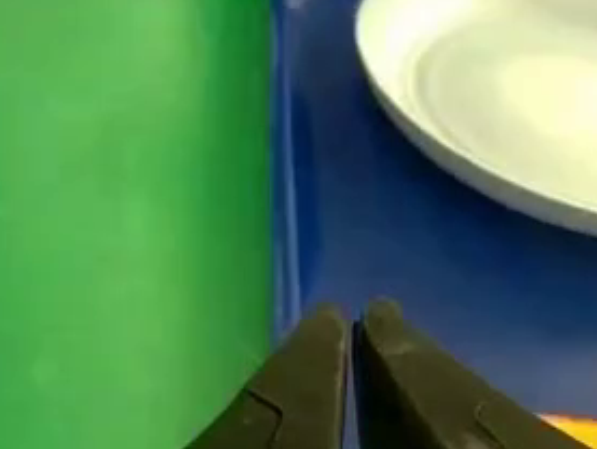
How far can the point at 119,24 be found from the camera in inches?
15.55

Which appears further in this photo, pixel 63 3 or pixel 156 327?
pixel 63 3

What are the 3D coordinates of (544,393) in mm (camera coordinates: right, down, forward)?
(84, 58, 241)

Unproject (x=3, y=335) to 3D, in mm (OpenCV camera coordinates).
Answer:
(-106, 40, 251)

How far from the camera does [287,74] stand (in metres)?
0.346

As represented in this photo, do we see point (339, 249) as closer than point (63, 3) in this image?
Yes

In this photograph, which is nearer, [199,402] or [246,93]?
[199,402]

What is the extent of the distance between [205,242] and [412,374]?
0.698 ft

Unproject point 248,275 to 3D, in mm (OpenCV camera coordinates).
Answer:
(-19, 20, 274)

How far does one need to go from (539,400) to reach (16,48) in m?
0.309

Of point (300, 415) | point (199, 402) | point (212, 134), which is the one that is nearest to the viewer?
point (300, 415)

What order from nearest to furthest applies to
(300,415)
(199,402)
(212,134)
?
(300,415)
(199,402)
(212,134)

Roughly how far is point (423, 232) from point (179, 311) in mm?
103

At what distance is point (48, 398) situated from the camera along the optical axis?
0.233 metres

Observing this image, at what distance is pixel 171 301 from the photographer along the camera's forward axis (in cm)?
26.5

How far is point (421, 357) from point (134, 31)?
1.145ft

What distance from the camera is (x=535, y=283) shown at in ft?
0.900

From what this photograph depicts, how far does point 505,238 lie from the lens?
28.9 centimetres

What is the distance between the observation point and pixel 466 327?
0.258 meters

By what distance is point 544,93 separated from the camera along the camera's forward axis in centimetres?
34.8

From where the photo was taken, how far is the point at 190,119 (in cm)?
34.1

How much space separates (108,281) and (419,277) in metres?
0.119

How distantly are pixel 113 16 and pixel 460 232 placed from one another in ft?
0.783
